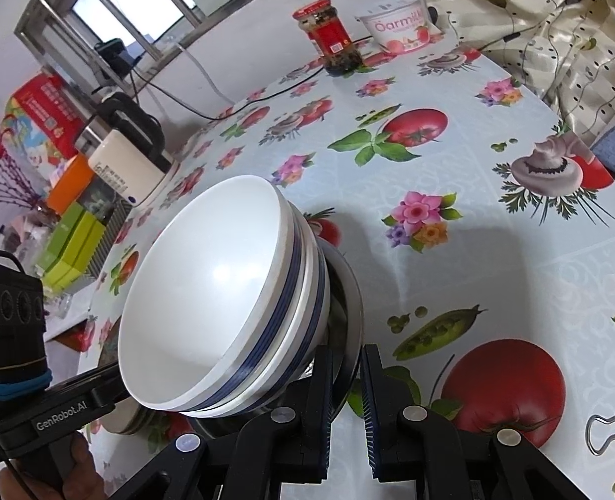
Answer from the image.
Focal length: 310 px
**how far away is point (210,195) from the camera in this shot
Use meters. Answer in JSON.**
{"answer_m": 0.156}

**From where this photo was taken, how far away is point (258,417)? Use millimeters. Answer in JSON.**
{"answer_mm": 75}

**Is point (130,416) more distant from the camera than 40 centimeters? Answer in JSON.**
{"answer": false}

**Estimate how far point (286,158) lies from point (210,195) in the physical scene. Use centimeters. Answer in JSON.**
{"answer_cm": 22.5}

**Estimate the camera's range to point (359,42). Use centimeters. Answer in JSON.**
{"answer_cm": 53.6}

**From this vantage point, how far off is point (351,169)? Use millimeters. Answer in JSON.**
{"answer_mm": 285}

